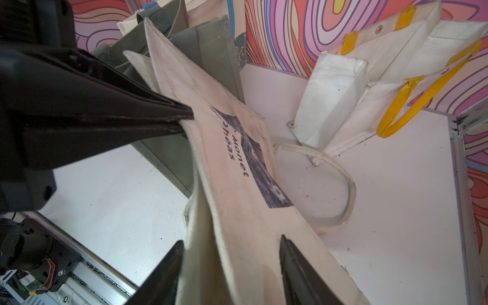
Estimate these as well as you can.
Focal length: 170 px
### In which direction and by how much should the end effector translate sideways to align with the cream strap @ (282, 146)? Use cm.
right 12.7

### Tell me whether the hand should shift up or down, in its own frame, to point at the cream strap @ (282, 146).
down

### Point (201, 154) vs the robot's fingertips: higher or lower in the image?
Higher.

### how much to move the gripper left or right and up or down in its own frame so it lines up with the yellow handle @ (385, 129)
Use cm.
right 32.9 and down 3.9

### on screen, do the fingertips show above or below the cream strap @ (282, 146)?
Below.

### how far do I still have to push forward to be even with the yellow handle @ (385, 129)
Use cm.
29.9

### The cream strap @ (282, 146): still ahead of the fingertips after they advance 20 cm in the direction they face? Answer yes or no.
Yes.

